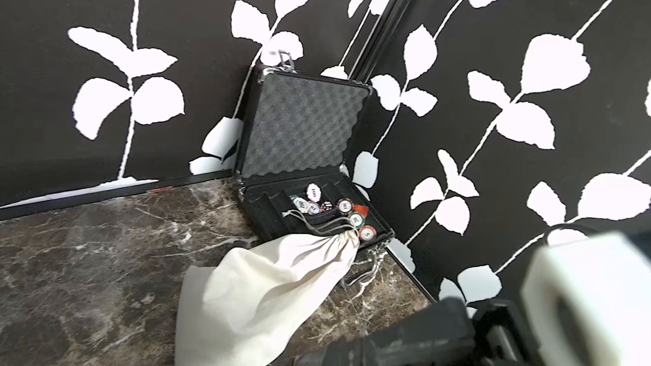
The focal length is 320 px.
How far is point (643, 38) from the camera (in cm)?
48.8
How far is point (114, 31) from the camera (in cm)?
38.0
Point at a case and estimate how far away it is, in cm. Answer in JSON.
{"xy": [304, 112], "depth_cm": 62.5}
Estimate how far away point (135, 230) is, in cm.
46.6
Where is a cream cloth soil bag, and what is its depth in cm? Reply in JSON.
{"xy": [244, 304], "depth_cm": 37.3}
